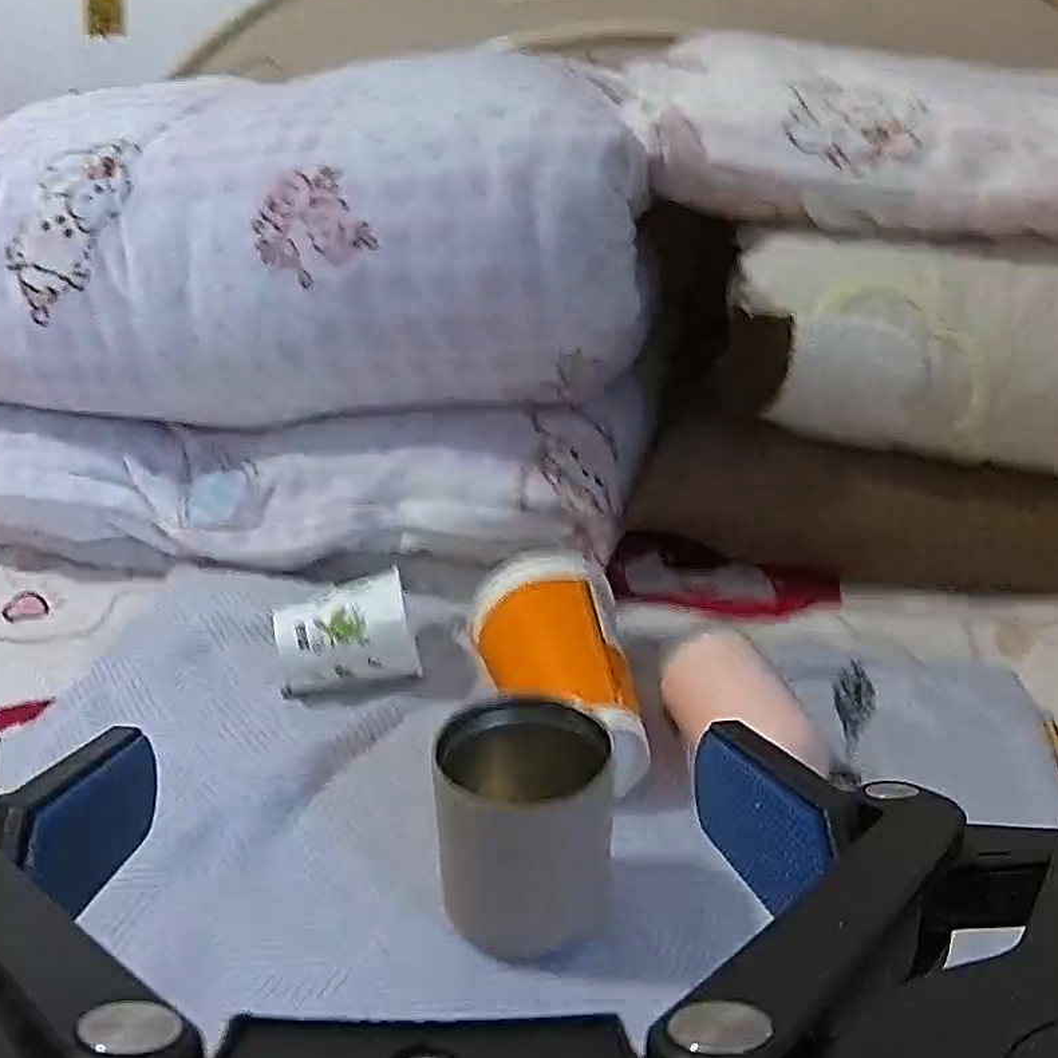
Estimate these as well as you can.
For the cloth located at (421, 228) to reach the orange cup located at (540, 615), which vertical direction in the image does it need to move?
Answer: down
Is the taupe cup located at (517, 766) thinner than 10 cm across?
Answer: yes
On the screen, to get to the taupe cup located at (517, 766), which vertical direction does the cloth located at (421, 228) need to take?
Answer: down
